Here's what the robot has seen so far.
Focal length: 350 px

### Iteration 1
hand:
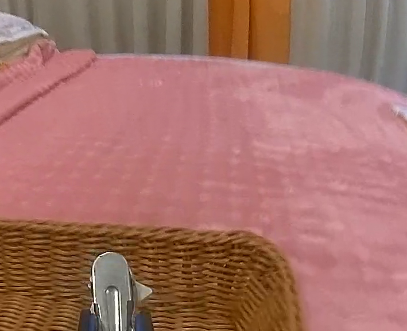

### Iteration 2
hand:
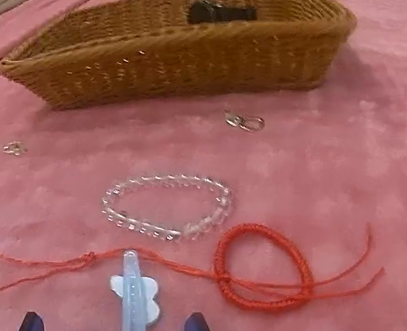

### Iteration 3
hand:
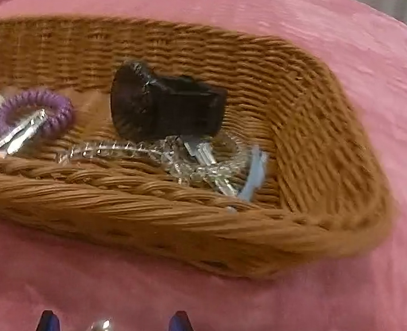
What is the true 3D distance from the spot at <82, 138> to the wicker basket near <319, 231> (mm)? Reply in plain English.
Roughly 145 millimeters in a straight line.
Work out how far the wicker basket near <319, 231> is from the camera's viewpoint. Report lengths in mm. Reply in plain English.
I'd estimate 107 millimeters.
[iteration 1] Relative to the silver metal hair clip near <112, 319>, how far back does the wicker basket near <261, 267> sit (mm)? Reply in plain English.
131 millimeters more distance.
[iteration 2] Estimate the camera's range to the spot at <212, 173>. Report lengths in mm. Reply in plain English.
Its depth is about 196 millimeters.
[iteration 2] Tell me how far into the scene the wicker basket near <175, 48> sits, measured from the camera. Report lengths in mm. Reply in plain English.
234 millimeters, roughly.
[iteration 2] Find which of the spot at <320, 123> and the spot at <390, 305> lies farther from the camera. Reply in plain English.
Probably the spot at <320, 123>.
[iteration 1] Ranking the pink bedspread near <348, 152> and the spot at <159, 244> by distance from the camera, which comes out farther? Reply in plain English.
The pink bedspread near <348, 152> is further away.
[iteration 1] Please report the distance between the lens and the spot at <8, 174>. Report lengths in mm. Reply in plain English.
Close to 431 millimeters.
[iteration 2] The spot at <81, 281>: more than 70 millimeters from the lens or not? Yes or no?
Yes
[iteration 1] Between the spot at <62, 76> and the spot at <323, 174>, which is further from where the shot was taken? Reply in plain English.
The spot at <62, 76> is more distant.
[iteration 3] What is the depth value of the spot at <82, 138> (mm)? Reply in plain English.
Somewhere near 198 millimeters.
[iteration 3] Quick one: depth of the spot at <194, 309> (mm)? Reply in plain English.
Roughly 140 millimeters from the viewpoint.
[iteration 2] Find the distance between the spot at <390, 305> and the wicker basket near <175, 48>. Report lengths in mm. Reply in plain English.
Looks like 197 millimeters.
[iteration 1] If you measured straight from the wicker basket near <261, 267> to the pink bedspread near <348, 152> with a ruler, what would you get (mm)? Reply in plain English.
Straight line: 401 millimeters.
